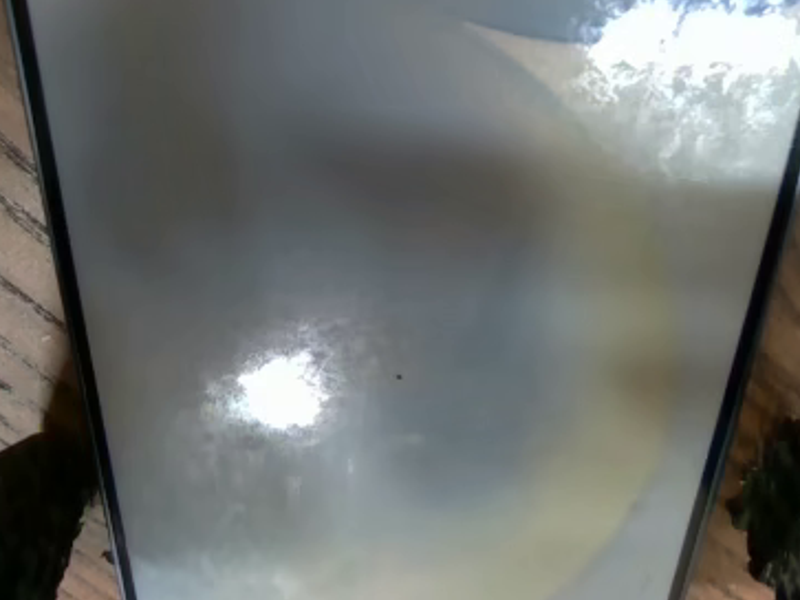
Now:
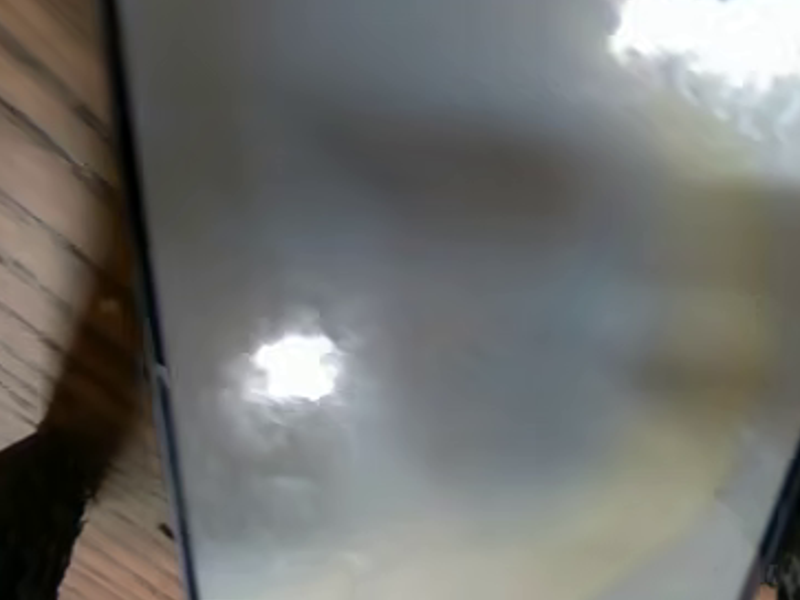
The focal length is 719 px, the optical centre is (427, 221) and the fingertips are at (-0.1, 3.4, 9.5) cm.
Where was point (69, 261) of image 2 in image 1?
[7, 298]
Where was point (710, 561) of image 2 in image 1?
[641, 569]
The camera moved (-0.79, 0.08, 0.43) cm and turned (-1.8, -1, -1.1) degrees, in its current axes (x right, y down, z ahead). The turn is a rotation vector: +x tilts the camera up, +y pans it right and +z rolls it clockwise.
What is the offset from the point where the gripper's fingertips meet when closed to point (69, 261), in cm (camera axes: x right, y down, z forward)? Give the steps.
Same point in image 1: (7, 298)
Lens distortion: small
Corrected for the turn = (7, 298) rotated by (1.8, 1, 1.1) degrees = (24, 267)
Disparity in x = 24 − 69 = -45 px
Pixels from centre = 24 − 427 = -403 px
Depth = (focal length × move right − pixels from centre × move ahead) / disparity = (719 × (-0.79) − (-403) × 0.43) / (-45) = (-568.01 − (-173.29)) / (-45) = -394.72 / (-45) = 8.8 cm
Right of the camera = (x − centre x) × depth / focal length = (69 − 427) × 8.8 / 719 = -4.4 cm
Down from the camera = (y − centre y) × depth / focal length = (261 − 221) × 8.8 / 719 = 0.5 cm
From the fingertips = (right, down, depth) − fingertips = (-4.4, 0.5, 8.8) − (-0.1, 3.4, 9.5) = (-4.3, -2.9, -0.7) cm
Between the fingers? no
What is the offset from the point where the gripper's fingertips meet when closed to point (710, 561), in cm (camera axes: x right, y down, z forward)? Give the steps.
Same point in image 1: (641, 569)
Lens distortion: small
Corrected for the turn = (641, 569) rotated by (1.8, 1, 1.1) degrees = (645, 547)
Disparity in x = 645 − 710 = -65 px
Pixels from centre = 645 − 427 = 218 px
Depth = (focal length × move right − pixels from centre × move ahead) / disparity = (719 × (-0.79) − 218 × 0.43) / (-65) = (-568.01 − 93.74) / (-65) = -661.75 / (-65) = 10.2 cm
Right of the camera = (x − centre x) × depth / focal length = (710 − 427) × 10.2 / 719 = 4.0 cm
Down from the camera = (y − centre y) × depth / focal length = (561 − 221) × 10.2 / 719 = 4.8 cm
From the fingertips = (right, down, depth) − fingertips = (4.0, 4.8, 10.2) − (-0.1, 3.4, 9.5) = (4.1, 1.4, 0.7) cm
Between the fingers? maybe
